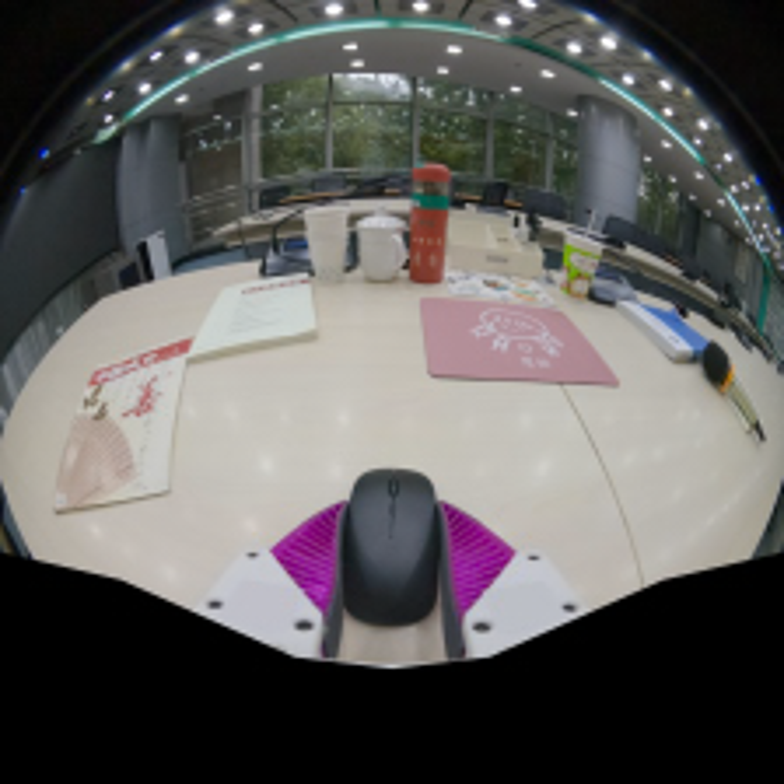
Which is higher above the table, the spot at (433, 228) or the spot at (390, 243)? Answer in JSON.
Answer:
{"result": "spot at (433, 228)"}
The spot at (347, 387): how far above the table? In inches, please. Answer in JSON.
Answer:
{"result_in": 0.0}
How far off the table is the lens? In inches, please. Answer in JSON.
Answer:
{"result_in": 7.7}
